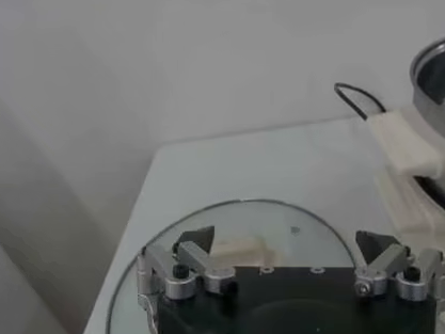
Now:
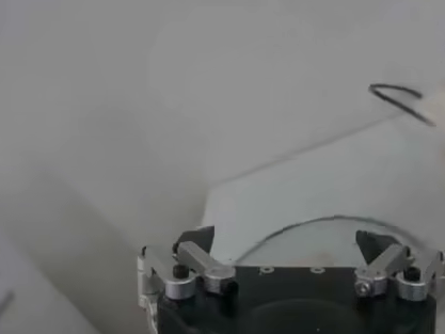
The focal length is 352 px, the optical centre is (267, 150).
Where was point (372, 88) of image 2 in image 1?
[336, 86]
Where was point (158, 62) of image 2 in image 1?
[128, 8]
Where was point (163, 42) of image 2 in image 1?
out of view
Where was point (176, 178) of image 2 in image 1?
[125, 131]
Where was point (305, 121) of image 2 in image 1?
[266, 102]
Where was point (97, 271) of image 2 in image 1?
[23, 208]
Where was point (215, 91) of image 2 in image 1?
[182, 52]
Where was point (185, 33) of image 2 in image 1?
out of view
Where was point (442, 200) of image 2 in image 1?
[373, 205]
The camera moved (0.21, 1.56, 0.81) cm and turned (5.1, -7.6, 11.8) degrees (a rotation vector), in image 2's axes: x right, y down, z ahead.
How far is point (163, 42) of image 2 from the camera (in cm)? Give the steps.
In image 1: out of view, so can't triangulate
Depth ≈ 57.3 cm
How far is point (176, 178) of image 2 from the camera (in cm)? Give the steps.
In image 1: (125, 131)
Lens distortion: small
Corrected for the turn = (125, 131) rotated by (-5.1, 7.6, -11.8) degrees = (179, 186)
Shift in y = 186 - 178 = 8 px, too small to triangulate
Depth ≈ 68.0 cm
